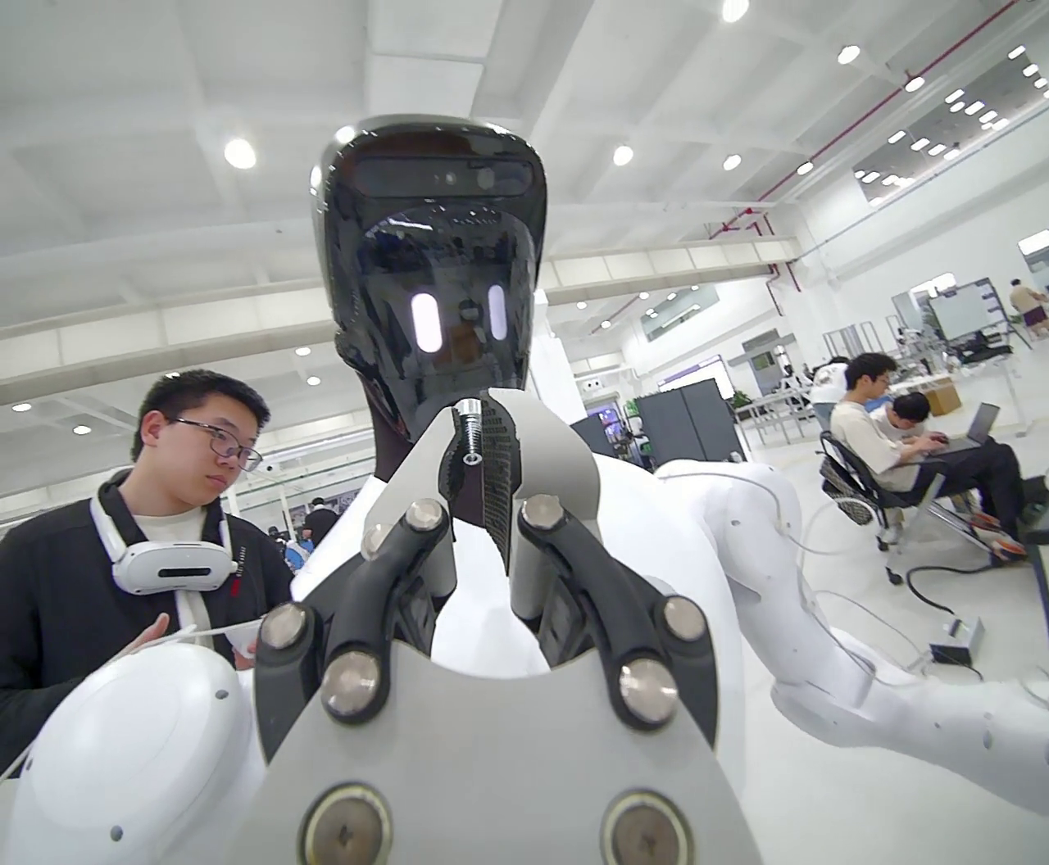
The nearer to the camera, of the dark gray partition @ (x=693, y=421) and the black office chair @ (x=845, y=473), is the black office chair.
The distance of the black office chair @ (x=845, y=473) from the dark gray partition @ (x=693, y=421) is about 227.0 centimetres.
